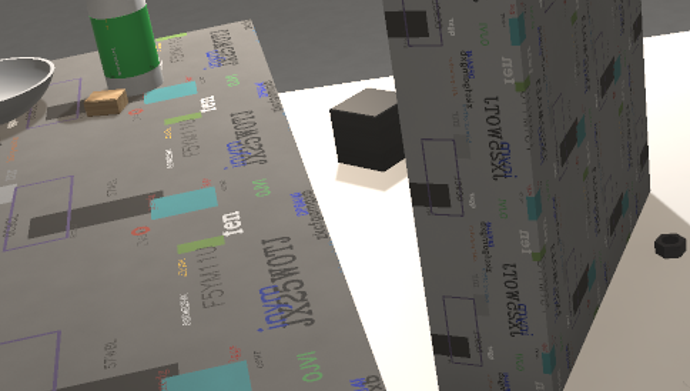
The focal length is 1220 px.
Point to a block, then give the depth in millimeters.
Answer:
(106,103), 893 millimeters

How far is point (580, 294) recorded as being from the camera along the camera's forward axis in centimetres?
53.1

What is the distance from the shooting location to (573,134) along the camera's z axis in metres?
0.507

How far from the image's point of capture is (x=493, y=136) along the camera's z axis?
454 millimetres

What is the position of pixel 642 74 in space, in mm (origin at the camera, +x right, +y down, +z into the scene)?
(150, -61, 626)

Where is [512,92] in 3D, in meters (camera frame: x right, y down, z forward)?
(0.060, -0.037, 0.443)

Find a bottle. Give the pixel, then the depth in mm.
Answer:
[121, 24], 905 mm

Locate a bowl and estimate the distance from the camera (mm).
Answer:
(0, 86), 970 mm

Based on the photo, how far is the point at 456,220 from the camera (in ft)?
1.567

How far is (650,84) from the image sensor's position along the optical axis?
793 mm

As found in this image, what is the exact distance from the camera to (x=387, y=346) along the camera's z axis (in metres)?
0.563

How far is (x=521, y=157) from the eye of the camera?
0.454 metres

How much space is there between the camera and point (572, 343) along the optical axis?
1.712 ft
